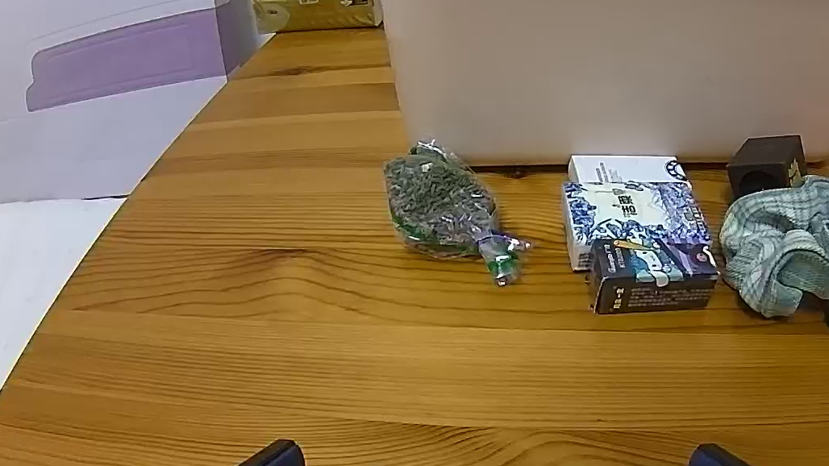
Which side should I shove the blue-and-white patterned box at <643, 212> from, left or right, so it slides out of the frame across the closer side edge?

left

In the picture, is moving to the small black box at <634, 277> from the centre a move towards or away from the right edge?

towards

